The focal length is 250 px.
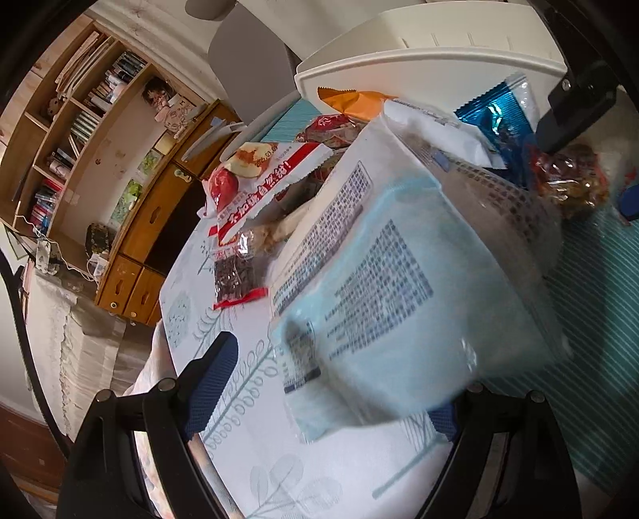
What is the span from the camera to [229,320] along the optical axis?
0.741ft

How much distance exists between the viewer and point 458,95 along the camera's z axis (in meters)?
0.11

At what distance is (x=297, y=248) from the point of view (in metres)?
0.14

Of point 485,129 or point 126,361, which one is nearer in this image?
point 485,129

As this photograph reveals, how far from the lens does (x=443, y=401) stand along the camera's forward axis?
67mm

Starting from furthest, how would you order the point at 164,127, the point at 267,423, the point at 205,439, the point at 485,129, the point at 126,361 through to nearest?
1. the point at 164,127
2. the point at 126,361
3. the point at 205,439
4. the point at 267,423
5. the point at 485,129

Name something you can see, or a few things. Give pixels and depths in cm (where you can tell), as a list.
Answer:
- large pale-blue bag (399, 280)
- shiny blue packet (499, 120): 8.3 cm
- red-and-white packet (264, 184): 15.4 cm
- wooden bookshelf (76, 132)
- tabletop (248, 459): 14.8 cm
- orange packet (356, 102): 13.6 cm

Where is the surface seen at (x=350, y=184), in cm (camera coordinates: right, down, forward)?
(1.4, -3.9, 10.5)

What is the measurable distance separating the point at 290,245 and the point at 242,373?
4.74 inches

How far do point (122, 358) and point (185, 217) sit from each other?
92.7cm

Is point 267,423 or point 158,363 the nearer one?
point 267,423

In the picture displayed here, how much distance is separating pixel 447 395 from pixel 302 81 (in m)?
0.27

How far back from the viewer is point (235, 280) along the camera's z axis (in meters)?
0.21

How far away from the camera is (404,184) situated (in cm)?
8.0

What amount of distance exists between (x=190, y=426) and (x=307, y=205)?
138 millimetres

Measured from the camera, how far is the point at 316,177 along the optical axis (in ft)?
0.53

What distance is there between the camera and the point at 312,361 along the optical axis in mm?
110

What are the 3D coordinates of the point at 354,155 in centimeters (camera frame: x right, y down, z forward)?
(1.8, -5.5, 10.8)
